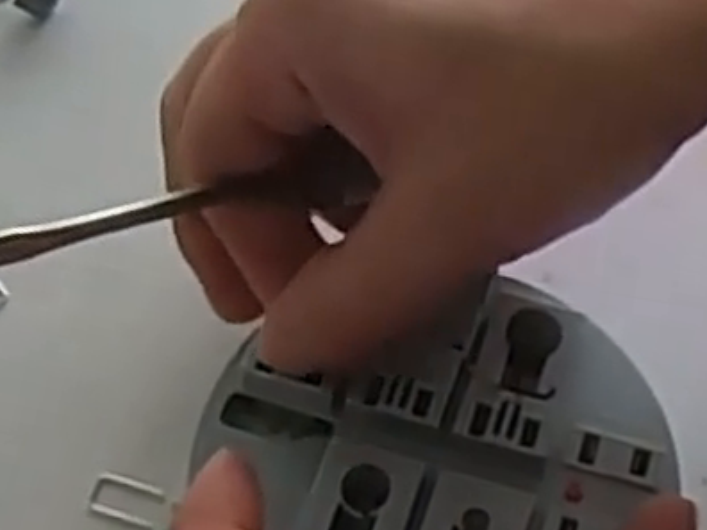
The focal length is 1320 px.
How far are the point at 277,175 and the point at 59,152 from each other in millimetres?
96

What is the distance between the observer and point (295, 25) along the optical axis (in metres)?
0.245

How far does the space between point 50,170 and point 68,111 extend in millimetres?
19

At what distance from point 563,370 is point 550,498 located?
0.102 feet

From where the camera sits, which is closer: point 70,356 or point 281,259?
point 281,259

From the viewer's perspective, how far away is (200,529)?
233mm

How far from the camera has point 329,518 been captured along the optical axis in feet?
0.892

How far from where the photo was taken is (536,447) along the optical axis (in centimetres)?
27.6

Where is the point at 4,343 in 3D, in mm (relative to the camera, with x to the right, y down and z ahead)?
(-81, 18, 315)

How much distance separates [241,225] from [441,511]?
2.85 inches

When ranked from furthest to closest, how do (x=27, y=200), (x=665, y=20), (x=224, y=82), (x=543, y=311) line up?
(x=27, y=200) > (x=543, y=311) > (x=224, y=82) > (x=665, y=20)

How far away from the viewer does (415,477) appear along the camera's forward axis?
0.276m

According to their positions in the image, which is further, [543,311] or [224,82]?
[543,311]

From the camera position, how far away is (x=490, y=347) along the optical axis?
29.2 centimetres

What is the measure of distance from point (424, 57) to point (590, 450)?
0.093m

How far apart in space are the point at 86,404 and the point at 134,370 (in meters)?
0.013

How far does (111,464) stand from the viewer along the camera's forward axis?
0.982ft

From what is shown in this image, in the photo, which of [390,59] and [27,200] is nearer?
[390,59]

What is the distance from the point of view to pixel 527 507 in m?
0.272

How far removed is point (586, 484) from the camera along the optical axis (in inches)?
10.67

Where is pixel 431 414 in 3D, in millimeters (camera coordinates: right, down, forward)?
(17, 32, 282)

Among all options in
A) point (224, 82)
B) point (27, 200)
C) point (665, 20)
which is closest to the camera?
point (665, 20)

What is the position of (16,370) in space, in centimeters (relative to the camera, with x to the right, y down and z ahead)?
(-7.8, 2.4, 31.3)
